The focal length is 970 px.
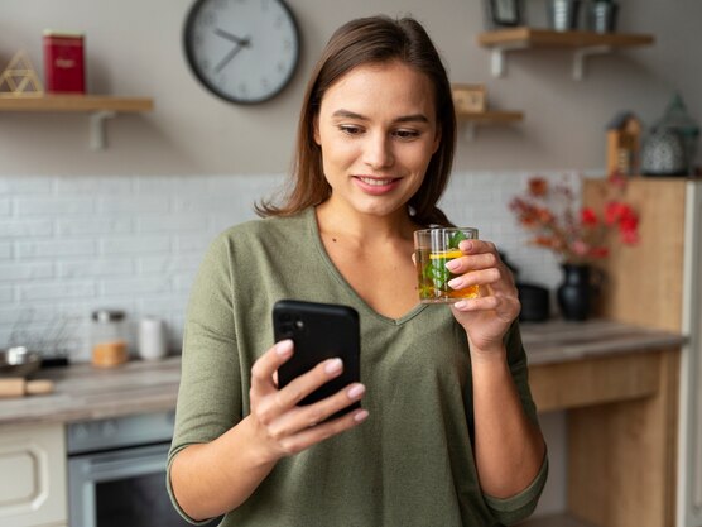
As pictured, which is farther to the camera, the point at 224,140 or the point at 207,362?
the point at 224,140

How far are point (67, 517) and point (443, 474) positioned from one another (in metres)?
1.74

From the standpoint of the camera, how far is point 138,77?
336 centimetres

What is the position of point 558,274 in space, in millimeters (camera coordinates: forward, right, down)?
(4382, 938, 51)

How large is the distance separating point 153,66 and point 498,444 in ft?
7.71

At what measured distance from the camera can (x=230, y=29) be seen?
11.4 feet

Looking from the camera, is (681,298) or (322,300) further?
(681,298)

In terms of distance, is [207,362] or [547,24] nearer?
[207,362]

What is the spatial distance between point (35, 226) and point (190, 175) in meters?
0.57

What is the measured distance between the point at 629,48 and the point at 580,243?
103 cm

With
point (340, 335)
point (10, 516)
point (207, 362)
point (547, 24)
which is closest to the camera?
point (340, 335)

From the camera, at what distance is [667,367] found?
12.7ft

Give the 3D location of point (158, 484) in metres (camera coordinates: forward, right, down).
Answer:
(2.97, -0.59, 0.68)

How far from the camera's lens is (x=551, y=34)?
3.98 m

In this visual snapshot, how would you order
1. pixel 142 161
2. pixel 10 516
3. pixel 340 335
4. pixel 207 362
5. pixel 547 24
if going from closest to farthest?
pixel 340 335
pixel 207 362
pixel 10 516
pixel 142 161
pixel 547 24

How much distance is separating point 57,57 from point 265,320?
204cm

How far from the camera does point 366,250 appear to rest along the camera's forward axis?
1518mm

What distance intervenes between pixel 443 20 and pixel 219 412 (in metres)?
2.94

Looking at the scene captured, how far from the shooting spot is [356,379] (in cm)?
115

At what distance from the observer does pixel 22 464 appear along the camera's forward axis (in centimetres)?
273

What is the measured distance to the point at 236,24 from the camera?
3485 mm

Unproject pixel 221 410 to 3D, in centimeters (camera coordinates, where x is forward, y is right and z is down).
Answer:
(132, -18, 20)

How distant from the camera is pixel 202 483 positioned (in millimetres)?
1282
